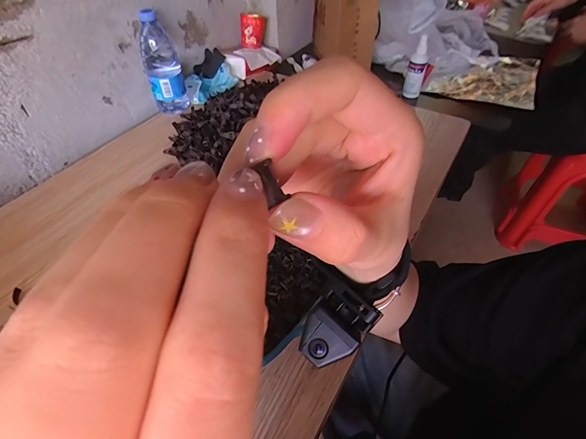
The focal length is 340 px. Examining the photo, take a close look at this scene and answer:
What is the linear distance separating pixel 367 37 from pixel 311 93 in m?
0.82

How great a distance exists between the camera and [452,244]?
4.539ft

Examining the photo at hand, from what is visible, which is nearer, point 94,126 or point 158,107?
point 94,126

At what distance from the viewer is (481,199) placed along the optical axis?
5.297 ft

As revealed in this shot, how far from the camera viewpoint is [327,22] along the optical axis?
79.1 centimetres

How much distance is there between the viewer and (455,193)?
5.066 ft

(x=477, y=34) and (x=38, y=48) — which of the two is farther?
(x=477, y=34)

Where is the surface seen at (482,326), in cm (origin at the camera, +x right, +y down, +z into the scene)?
(14.8, 8.3, 26.3)

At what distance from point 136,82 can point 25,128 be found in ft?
0.74

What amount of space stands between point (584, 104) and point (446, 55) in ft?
1.52

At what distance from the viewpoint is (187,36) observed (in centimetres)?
78.0

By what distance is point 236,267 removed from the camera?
0.06m

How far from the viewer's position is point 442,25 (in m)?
0.95

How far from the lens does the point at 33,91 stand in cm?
55.5

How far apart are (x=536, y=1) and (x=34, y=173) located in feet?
4.69

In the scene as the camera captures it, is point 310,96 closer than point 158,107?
Yes

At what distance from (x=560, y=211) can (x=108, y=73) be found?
183.7cm

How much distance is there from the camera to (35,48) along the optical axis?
537 millimetres

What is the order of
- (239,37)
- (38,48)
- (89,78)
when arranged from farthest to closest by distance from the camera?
(239,37), (89,78), (38,48)

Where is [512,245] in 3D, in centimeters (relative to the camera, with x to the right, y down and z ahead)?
(89.7, 10.7, 138.0)

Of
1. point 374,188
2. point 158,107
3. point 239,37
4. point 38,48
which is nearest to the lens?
point 374,188

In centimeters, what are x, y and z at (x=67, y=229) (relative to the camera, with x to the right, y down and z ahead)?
(-33.8, 1.6, 50.4)

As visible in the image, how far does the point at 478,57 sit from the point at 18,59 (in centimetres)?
102.9
